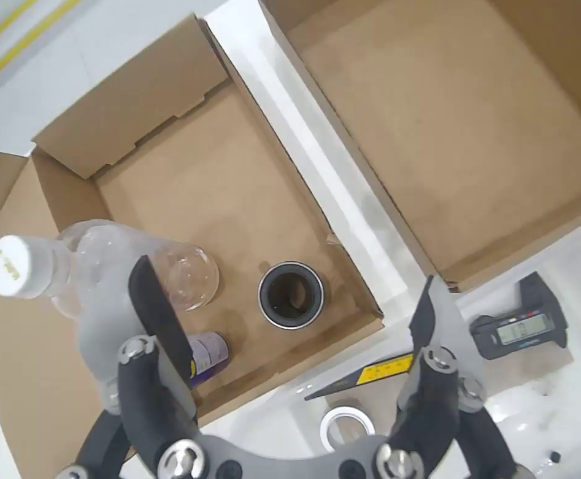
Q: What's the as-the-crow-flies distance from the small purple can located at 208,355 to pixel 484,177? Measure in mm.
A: 294 millimetres
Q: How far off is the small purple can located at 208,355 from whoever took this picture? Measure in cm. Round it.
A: 25 centimetres
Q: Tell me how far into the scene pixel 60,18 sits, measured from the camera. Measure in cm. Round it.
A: 155 centimetres
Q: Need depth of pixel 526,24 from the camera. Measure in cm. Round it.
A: 27 centimetres
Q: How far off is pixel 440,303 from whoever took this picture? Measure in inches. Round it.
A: 4 inches
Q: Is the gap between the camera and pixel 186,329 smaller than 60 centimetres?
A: yep
